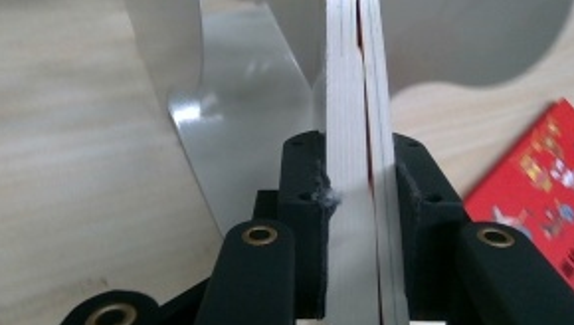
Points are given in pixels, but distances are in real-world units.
(1) Distance, the spot at pixel <143, 169> to the spot at pixel <72, 207>? A rough figure will do.
Solution: I'd say 4 centimetres.
(2) which is nearer, the spot at pixel <434, 294> or the spot at pixel <10, 181>
Solution: That would be the spot at pixel <434, 294>.
(3) So how far is the spot at pixel <402, 211> from the spot at pixel <52, 50>? A rough figure will do.
Solution: I get 22 centimetres.
(4) From where this photo was taken, how far away is the spot at pixel <72, 207>? A rough figure will do.
Solution: 21 centimetres.
